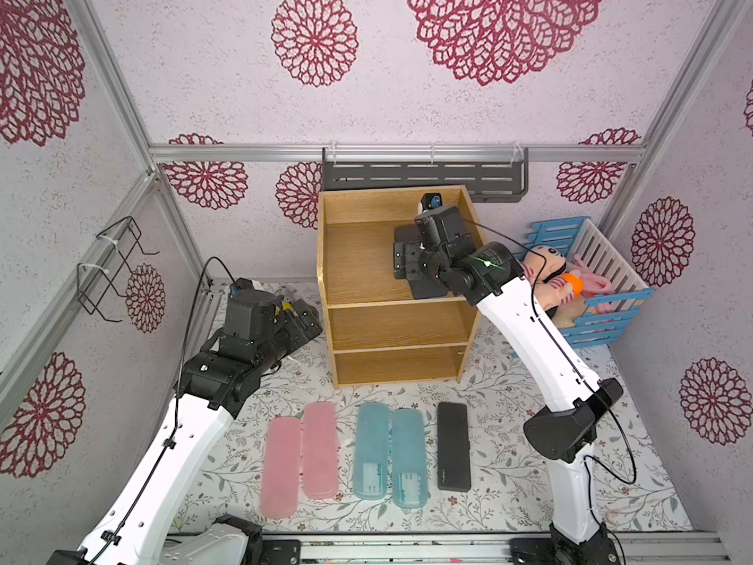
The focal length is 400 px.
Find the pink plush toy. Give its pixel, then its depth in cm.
(593, 284), 104.7 cm
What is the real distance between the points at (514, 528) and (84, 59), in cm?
125.0
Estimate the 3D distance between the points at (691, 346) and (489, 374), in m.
0.432
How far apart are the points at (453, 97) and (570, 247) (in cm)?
58.4
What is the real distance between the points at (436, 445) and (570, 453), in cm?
38.8
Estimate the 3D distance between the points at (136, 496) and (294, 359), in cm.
64.4
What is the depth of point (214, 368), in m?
0.488
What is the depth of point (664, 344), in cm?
92.7
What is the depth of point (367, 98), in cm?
87.2
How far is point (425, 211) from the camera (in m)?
0.579
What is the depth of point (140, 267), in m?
0.952
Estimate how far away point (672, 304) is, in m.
0.907
